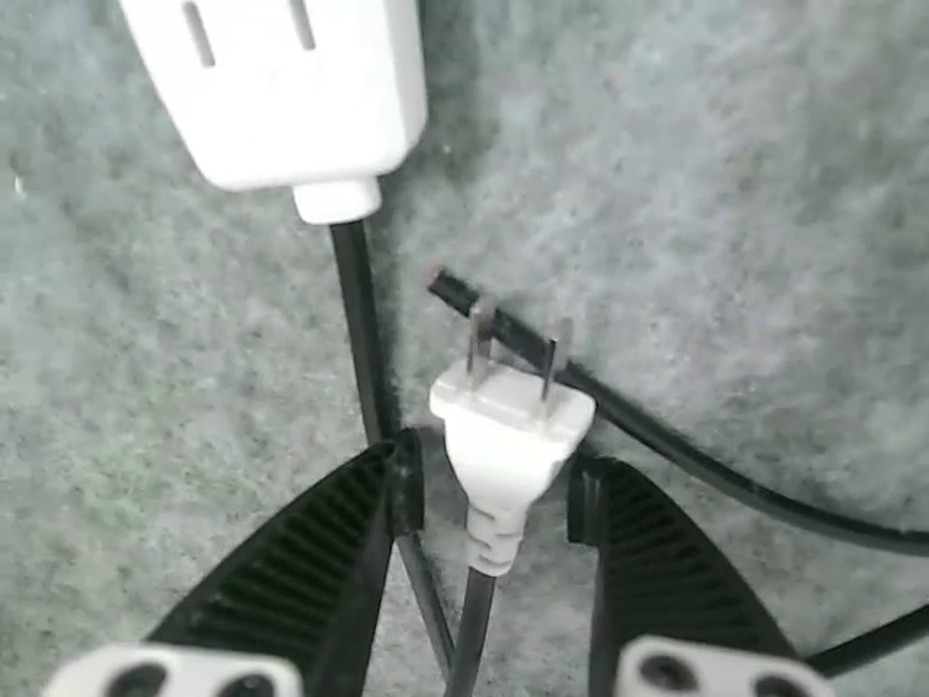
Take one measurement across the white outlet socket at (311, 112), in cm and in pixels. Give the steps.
True size ≈ 3.1 cm
Edges: (169, 112), (427, 112)
Size in the image = 427 - 169 = 258 px
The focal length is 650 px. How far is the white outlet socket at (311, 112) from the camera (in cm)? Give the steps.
Depth = focal length · true size / size in the image = 650 · 3.1 / 258 = 7.8 cm
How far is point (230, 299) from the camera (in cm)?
11.0
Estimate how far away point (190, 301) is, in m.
0.111
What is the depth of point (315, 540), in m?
0.097
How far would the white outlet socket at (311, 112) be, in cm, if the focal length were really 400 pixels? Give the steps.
Depth = focal length · true size / size in the image = 400 · 3.1 / 258 = 4.8 cm
